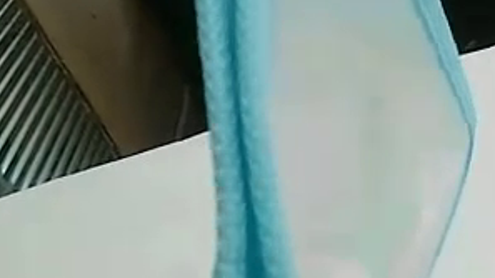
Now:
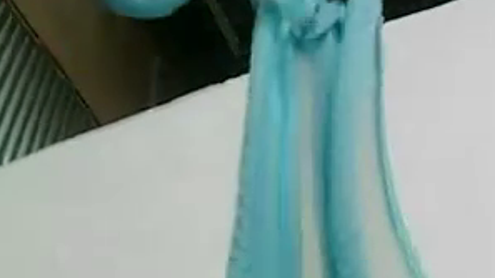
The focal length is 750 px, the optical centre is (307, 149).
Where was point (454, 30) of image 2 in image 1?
out of view
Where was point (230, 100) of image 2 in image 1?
hidden
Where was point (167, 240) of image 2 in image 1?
out of view
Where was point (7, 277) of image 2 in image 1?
out of view
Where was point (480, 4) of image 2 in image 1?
out of view
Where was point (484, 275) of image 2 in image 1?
out of view
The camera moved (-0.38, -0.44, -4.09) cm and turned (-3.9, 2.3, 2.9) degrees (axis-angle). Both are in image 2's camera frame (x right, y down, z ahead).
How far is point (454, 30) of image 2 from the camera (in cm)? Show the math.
Match in image 1: out of view, so can't triangulate
Depth ≈ 53.6 cm
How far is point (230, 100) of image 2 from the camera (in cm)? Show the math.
Match in image 1: hidden, so can't triangulate
Depth ≈ 57.0 cm
